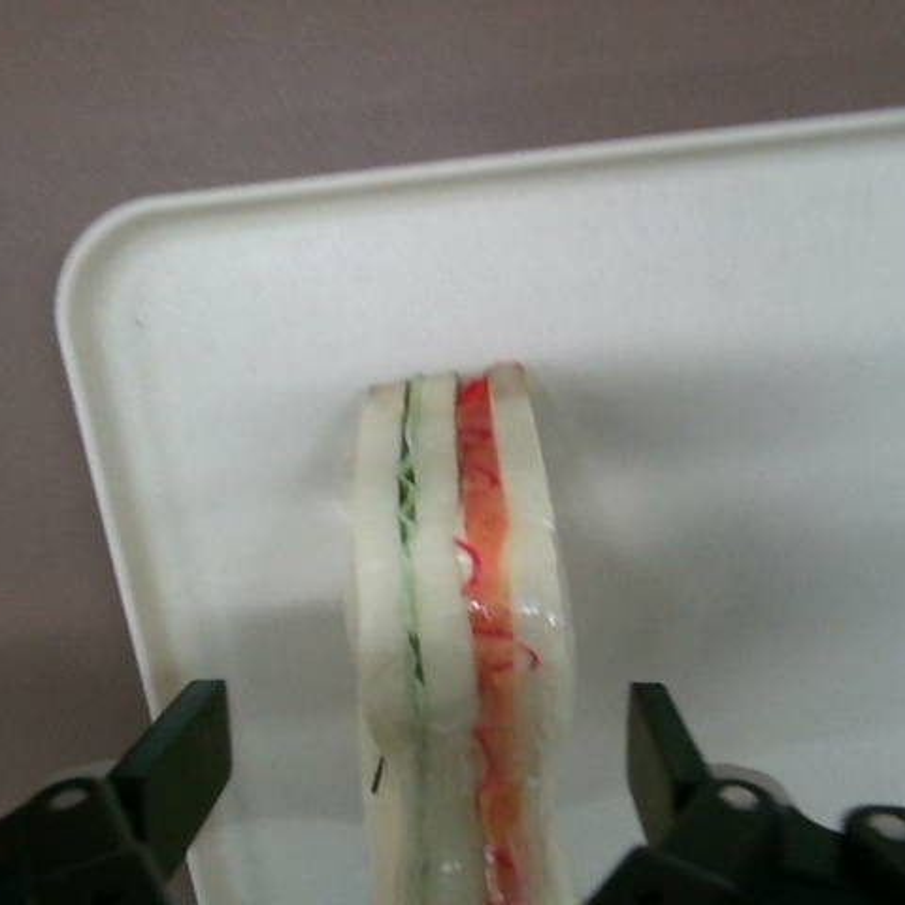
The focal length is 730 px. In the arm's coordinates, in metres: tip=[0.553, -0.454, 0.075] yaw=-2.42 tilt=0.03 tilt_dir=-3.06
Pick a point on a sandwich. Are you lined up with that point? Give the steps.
Sandwich: at (455, 623)
Spot straight below the gripper: (433, 696)
Error right in the image ≈ 0.006 m
Error up in the image ≈ 0.022 m
Image right, in the arm's axes = (cos(yaw), sin(yaw)) = (cos(-2.42), sin(-2.42)) = (-0.751, -0.661)
Image up, in the arm's axes = (-sin(yaw), cos(yaw)) = (0.661, -0.751)
Move = error right * image right + error up * image up = 0.006 * (-0.751, -0.661) + 0.022 * (0.661, -0.751) = (0.010, -0.020) m
Target = tip + move = (0.553, -0.454) + (0.010, -0.020) = (0.563, -0.474) m
Length of the move = sqrt(0.010^2 + (-0.020)^2) = 0.022 m
Lined up (within 0.02 m)? 0.022 >= 0.02, so no
